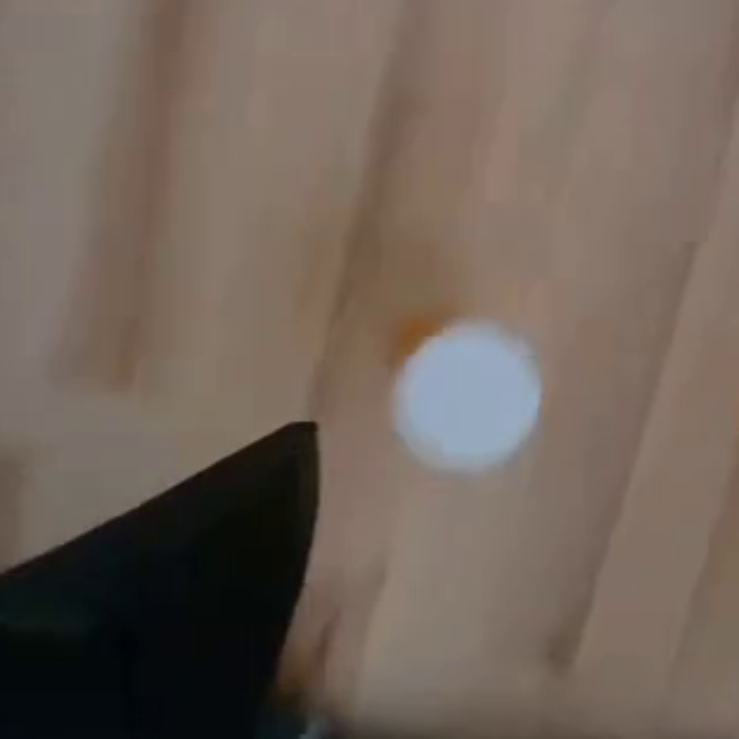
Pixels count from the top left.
Question: What would you say the width of the white cap at column 467, row 394 is?
A) 0.048 meters
B) 0.077 meters
C) 0.030 meters
Answer: A

Question: Tell me the distance from the camera to the white cap at column 467, row 394.
A) 0.235 meters
B) 0.481 meters
Answer: A

